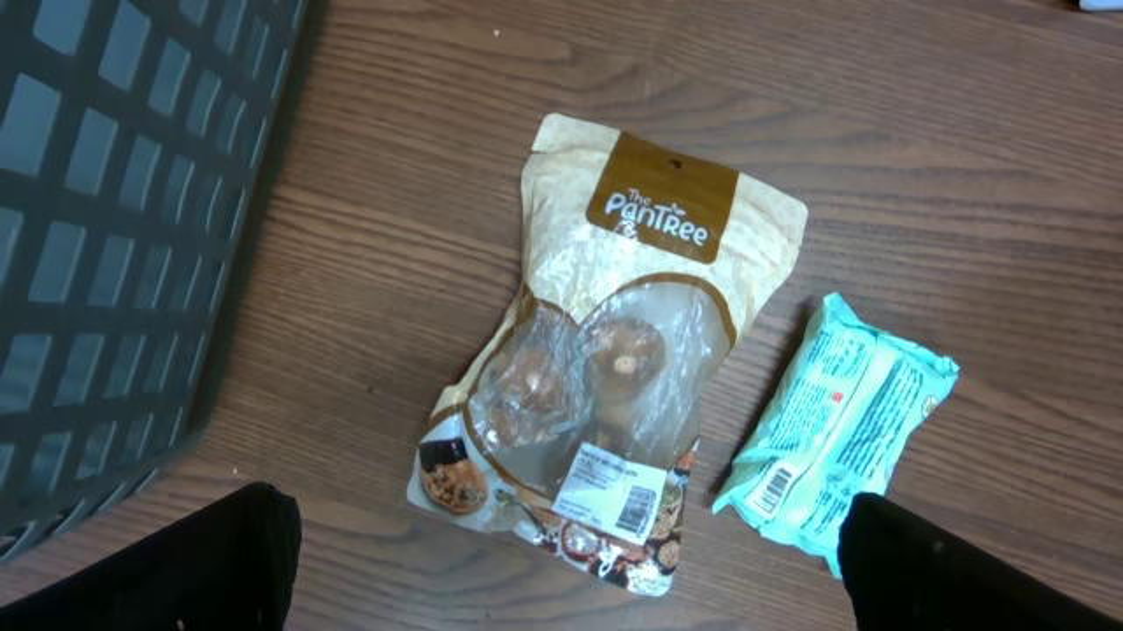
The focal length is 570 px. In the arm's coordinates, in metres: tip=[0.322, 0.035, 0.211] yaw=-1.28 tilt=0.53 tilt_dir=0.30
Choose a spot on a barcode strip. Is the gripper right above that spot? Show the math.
Barcode strip: at (641, 498)
Spot straight below the gripper: (562, 414)
Offset right in the image ≈ 0.038 m
Offset up in the image ≈ -0.040 m
Image right, in the arm's axes = (cos(yaw), sin(yaw)) = (cos(-1.28), sin(-1.28)) = (0.287, -0.958)
Image up, in the arm's axes = (-sin(yaw), cos(yaw)) = (0.958, 0.287)
Move = offset right × image right + offset up × image up = 0.038 × (0.287, -0.958) + (-0.040) × (0.958, 0.287) = (-0.027, -0.048) m
Target = tip + move = (0.322, 0.035) + (-0.027, -0.048) = (0.295, -0.013) m
Distance to move = √((-0.027)² + (-0.048)²) = 0.055 m
Lined up (within 0.02 m)? 0.055 ≥ 0.02, so no
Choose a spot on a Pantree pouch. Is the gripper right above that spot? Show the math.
Pantree pouch: at (555, 458)
Spot straight below the gripper: (562, 414)
Offset right in the image ≈ -0.003 m
Offset up in the image ≈ -0.021 m
Image right, in the arm's axes = (cos(yaw), sin(yaw)) = (cos(-1.28), sin(-1.28)) = (0.287, -0.958)
Image up, in the arm's axes = (-sin(yaw), cos(yaw)) = (0.958, 0.287)
Move = offset right × image right + offset up × image up = -0.003 × (0.287, -0.958) + (-0.021) × (0.958, 0.287) = (-0.021, -0.003) m
Target = tip + move = (0.322, 0.035) + (-0.021, -0.003) = (0.301, 0.032) m
Distance to move = √((-0.021)² + (-0.003)²) = 0.021 m
Lined up (within 0.02 m)? 0.021 ≥ 0.02, so no
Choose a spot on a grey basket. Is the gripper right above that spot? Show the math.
Grey basket: at (150, 90)
Spot straight below the gripper: (562, 414)
Offset right in the image ≈ -0.143 m
Offset up in the image ≈ 0.117 m
Image right, in the arm's axes = (cos(yaw), sin(yaw)) = (cos(-1.28), sin(-1.28)) = (0.287, -0.958)
Image up, in the arm's axes = (-sin(yaw), cos(yaw)) = (0.958, 0.287)
Move = offset right × image right + offset up × image up = -0.143 × (0.287, -0.958) + 0.117 × (0.958, 0.287) = (0.071, 0.171) m
Target = tip + move = (0.322, 0.035) + (0.071, 0.171) = (0.393, 0.206) m
Distance to move = √(0.071² + 0.171²) = 0.185 m
Lined up (within 0.02 m)? 0.185 ≥ 0.02, so no
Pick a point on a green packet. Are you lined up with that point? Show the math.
Green packet: at (867, 382)
Spot straight below the gripper: (562, 414)
Offset right in the image ≈ 0.151 m
Offset up in the image ≈ 0.017 m
Image right, in the arm's axes = (cos(yaw), sin(yaw)) = (cos(-1.28), sin(-1.28)) = (0.287, -0.958)
Image up, in the arm's axes = (-sin(yaw), cos(yaw)) = (0.958, 0.287)
Move = offset right × image right + offset up × image up = 0.151 × (0.287, -0.958) + 0.017 × (0.958, 0.287) = (0.060, -0.140) m
Target = tip + move = (0.322, 0.035) + (0.060, -0.140) = (0.382, -0.105) m
Distance to move = √(0.060² + (-0.140)²) = 0.152 m
Lined up (within 0.02 m)? 0.152 ≥ 0.02, so no
